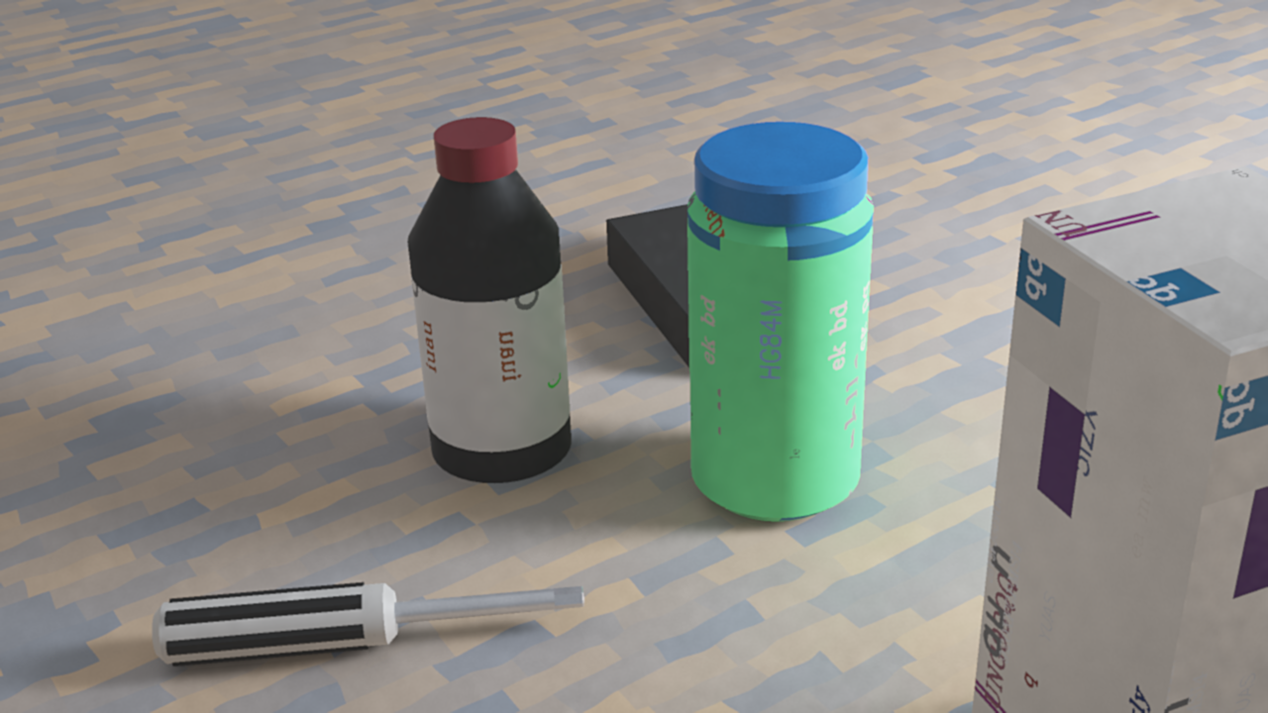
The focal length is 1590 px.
depth of the jar located at x=778, y=317: 545 millimeters
range to pixel x=86, y=397: 688 millimeters
pixel x=732, y=457 range from camera: 581 millimeters
depth margin the screwdriver located at x=317, y=619 over pixel x=1109, y=651: 117 millimeters
pixel x=1018, y=528 depth from viewpoint: 439 millimeters
